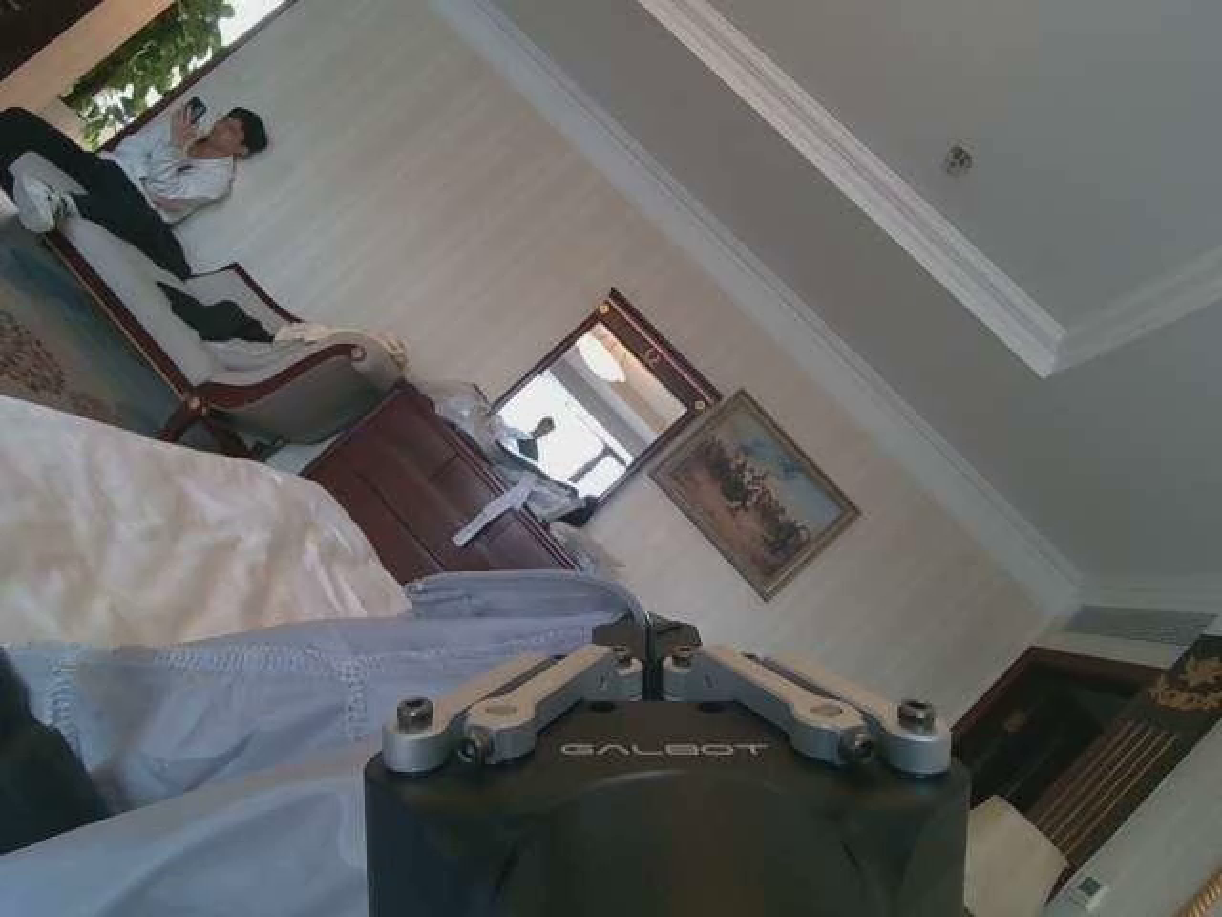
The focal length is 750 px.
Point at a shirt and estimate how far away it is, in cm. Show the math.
Location: (149, 161)
Edge pixels: (140, 131), (210, 202)
Size in pixels = sqrt((210 - 140)^2 + (202 - 131)^2) = 100 px
Real size: about 46.8 cm
Distance from the camera = focal length * real size / size in pixels = 750 * 46.8 / 100 = 351.0 cm
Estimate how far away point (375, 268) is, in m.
3.718
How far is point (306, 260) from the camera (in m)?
3.727
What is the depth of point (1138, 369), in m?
2.213
